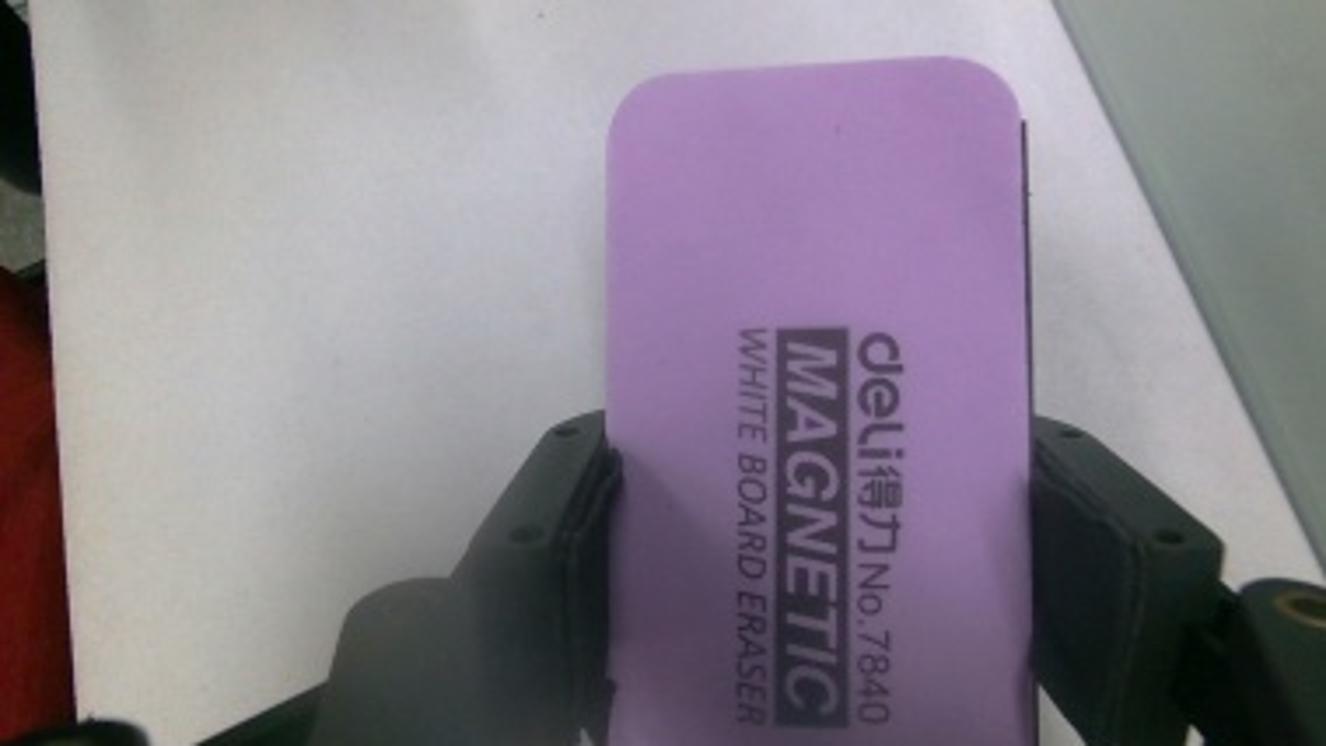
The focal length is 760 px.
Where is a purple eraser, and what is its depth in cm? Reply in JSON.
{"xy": [820, 351], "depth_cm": 8.0}
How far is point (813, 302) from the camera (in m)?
0.081
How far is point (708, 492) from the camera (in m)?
0.080
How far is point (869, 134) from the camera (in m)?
0.082
